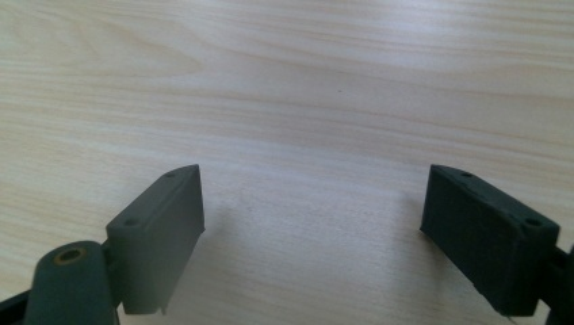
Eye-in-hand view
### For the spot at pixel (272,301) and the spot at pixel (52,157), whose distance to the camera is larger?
The spot at pixel (52,157) lies farther out.

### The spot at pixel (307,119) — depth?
The camera is 5.1 inches from the spot at pixel (307,119).

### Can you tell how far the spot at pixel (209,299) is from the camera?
4.0 inches from the camera.

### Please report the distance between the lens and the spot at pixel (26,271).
I'd say 4.3 inches.

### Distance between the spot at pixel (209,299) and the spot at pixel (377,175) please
My estimate is 3.1 inches.

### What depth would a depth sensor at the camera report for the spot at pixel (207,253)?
Looks like 4.2 inches.

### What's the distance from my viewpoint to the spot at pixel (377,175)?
About 4.6 inches from the camera.

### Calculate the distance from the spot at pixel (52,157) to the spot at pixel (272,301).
About 4.4 inches, straight-line.

